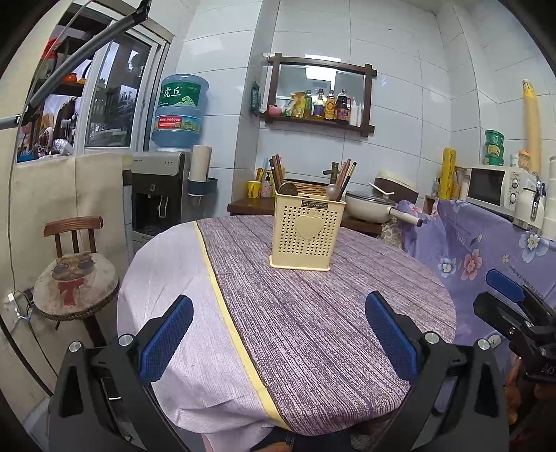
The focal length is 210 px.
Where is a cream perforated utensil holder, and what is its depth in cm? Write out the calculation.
Location: (308, 222)
Endpoints: (274, 228), (337, 235)
Size in the image = sqrt((337 - 274)^2 + (235 - 228)^2) = 63 px
Physical size: about 13.2 cm
Depth = focal length * physical size / size in the image = 210 * 13.2 / 63 = 44.0 cm
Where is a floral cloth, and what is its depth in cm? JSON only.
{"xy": [458, 247], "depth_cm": 84.9}
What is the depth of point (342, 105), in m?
1.134
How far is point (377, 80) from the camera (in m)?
1.115
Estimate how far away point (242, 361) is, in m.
0.205
